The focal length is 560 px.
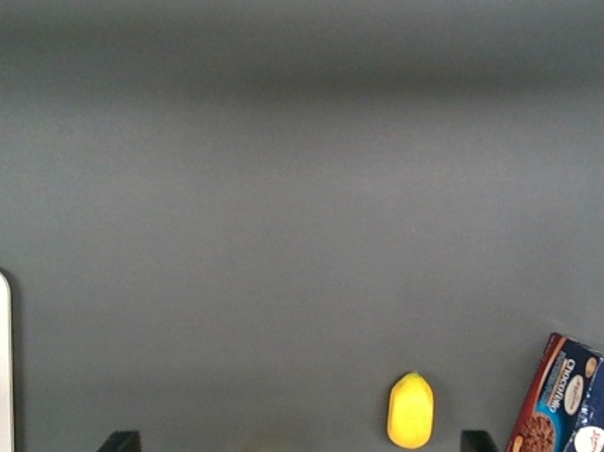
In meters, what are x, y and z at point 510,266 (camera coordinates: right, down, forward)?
(0.226, 0.043, 0.593)

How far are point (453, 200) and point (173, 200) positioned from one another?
0.305 m

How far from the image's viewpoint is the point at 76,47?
2.070ft

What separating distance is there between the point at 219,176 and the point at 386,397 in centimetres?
30.7

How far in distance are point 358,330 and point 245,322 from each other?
126 mm

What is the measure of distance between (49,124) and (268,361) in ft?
1.163

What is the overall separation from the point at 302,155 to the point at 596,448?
1.350ft

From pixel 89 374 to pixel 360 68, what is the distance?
45.4 centimetres

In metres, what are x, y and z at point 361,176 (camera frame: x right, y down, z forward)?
(0.065, -0.054, 0.605)

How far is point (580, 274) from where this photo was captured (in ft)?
1.928

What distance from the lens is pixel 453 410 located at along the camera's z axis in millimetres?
605

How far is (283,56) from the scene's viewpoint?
0.611m

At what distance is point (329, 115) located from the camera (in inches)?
23.89

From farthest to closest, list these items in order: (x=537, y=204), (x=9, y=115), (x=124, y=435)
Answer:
(x=9, y=115), (x=537, y=204), (x=124, y=435)

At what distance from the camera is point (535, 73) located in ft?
1.933

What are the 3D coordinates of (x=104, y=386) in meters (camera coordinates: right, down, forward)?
(-0.222, 0.182, 0.636)

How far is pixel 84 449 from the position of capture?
25.62 inches

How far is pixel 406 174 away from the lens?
60.1cm

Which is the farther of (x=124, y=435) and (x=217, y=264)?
(x=217, y=264)

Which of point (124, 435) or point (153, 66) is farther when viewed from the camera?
point (153, 66)

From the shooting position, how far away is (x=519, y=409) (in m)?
0.598

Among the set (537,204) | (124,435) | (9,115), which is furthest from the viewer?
(9,115)

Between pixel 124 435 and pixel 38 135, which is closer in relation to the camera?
pixel 124 435
